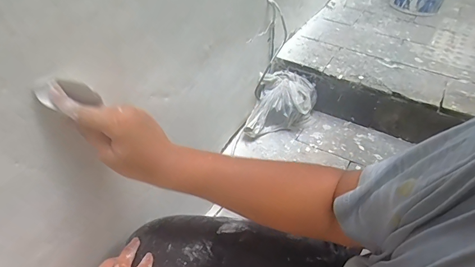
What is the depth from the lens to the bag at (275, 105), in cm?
88.6
